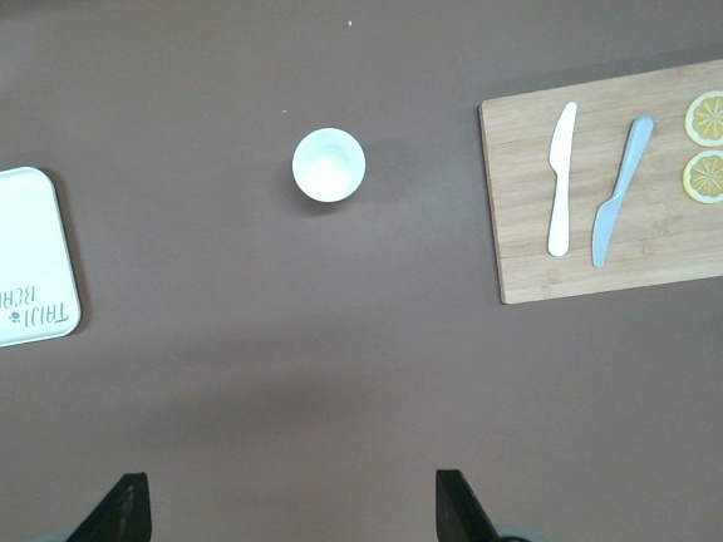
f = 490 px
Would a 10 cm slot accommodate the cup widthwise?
yes

